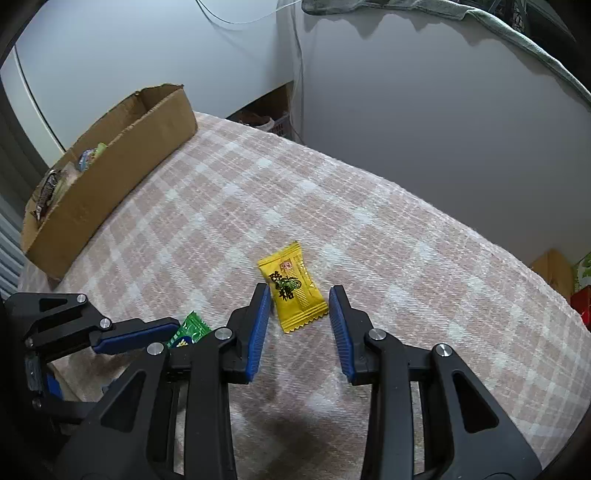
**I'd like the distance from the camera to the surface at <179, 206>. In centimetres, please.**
17.4 cm

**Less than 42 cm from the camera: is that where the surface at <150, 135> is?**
yes

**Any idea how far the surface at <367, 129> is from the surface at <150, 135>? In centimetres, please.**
56.6 cm

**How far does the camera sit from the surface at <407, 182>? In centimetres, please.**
61.7 cm

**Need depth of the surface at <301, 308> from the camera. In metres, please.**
0.120 m

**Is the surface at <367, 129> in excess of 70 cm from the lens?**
no

